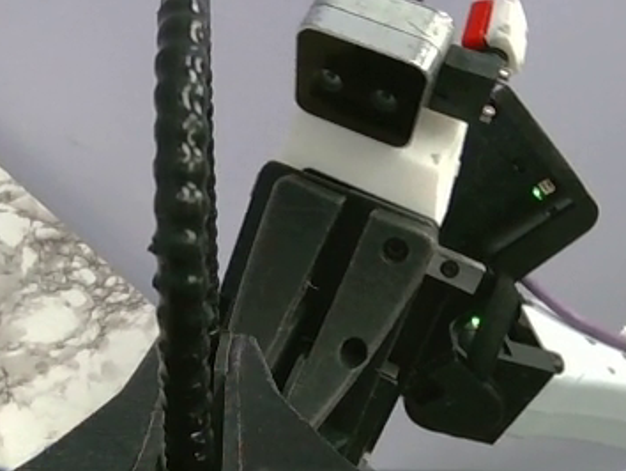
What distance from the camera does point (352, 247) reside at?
223mm

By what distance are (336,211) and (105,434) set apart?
5.39 inches

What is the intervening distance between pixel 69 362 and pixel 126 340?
8.7 cm

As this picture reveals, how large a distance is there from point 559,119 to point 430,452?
0.43 meters

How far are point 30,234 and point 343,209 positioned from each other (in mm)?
609

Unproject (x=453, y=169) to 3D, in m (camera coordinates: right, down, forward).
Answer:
(0.046, -0.022, 0.238)

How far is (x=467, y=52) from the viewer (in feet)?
0.69

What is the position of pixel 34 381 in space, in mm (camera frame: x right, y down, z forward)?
(-254, 133, 605)

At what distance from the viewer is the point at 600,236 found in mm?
714

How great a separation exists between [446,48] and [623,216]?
56.4 centimetres

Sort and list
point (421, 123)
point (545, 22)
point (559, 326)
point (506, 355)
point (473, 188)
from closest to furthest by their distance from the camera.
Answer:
point (421, 123) → point (473, 188) → point (506, 355) → point (559, 326) → point (545, 22)

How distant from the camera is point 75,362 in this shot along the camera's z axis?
0.66 metres

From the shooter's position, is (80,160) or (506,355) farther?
(80,160)

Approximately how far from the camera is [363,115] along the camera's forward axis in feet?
0.73

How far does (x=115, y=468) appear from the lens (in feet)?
0.24

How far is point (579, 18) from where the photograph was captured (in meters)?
0.65

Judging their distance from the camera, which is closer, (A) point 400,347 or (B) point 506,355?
(A) point 400,347

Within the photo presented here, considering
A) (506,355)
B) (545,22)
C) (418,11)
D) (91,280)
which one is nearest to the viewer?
(418,11)

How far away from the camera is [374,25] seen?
0.20 metres

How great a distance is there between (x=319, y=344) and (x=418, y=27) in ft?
0.31

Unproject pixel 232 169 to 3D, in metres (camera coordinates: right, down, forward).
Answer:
(-0.090, -0.073, 0.765)

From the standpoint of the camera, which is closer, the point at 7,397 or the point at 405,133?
the point at 405,133

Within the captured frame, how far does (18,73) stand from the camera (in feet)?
2.51
